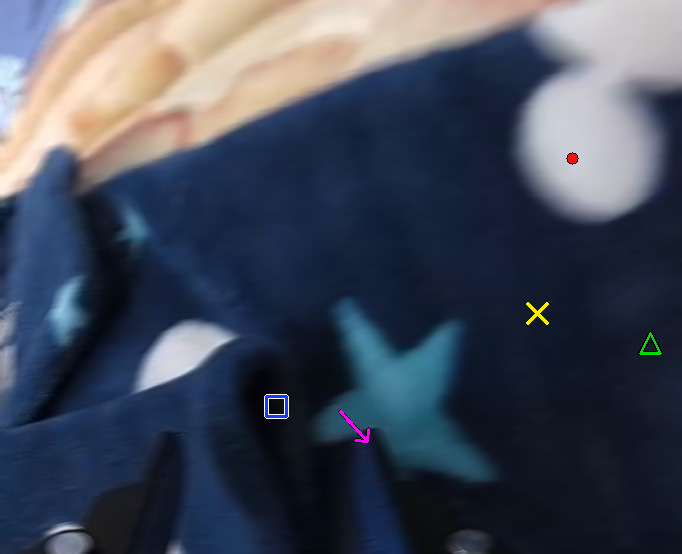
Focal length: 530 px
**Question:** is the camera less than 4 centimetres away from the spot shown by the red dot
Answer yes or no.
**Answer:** no

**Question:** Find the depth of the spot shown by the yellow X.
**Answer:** 11.2 centimetres, roughly.

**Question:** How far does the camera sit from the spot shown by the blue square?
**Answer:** Estimated at 13.3 centimetres.

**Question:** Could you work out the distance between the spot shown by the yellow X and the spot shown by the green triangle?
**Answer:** I get 2.7 centimetres.

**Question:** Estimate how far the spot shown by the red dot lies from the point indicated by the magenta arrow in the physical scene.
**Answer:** It comes to 7.5 centimetres.

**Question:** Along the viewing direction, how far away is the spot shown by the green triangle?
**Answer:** 9.6 centimetres from the camera.

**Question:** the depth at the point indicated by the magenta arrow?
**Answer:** Maybe 11.0 centimetres.

